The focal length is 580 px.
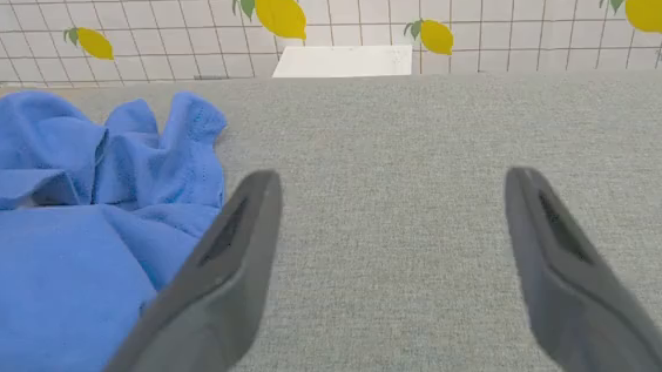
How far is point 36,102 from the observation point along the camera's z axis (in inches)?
12.57

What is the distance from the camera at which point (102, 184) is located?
307 mm

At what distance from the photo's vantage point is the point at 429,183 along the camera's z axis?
0.334 metres

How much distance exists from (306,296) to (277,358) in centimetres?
3.4

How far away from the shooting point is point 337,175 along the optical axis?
351mm

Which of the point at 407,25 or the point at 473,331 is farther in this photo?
the point at 407,25

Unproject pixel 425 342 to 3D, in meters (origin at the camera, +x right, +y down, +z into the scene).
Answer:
(0.041, 0.068, 0.254)

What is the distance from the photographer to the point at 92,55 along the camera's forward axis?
1.048 metres

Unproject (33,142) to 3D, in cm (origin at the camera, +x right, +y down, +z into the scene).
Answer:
(-15.3, -2.3, 30.4)

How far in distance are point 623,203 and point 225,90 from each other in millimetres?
305

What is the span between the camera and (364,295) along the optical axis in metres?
0.277

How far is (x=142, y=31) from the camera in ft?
3.284

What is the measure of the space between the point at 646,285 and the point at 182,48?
0.907 meters

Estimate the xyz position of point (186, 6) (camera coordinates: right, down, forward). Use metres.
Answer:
(-0.241, -0.302, 0.959)

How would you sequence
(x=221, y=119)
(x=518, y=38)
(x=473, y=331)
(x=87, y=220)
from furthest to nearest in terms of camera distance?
(x=518, y=38), (x=221, y=119), (x=473, y=331), (x=87, y=220)

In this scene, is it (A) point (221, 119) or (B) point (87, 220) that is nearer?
(B) point (87, 220)

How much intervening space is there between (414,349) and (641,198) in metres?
0.156

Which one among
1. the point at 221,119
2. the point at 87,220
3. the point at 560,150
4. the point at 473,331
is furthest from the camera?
the point at 221,119

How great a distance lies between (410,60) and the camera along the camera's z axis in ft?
3.011

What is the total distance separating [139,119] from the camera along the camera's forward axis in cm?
36.1

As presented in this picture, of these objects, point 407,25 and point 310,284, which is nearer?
point 310,284

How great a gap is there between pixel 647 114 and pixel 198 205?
11.58 inches

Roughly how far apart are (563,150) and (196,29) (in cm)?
78.2
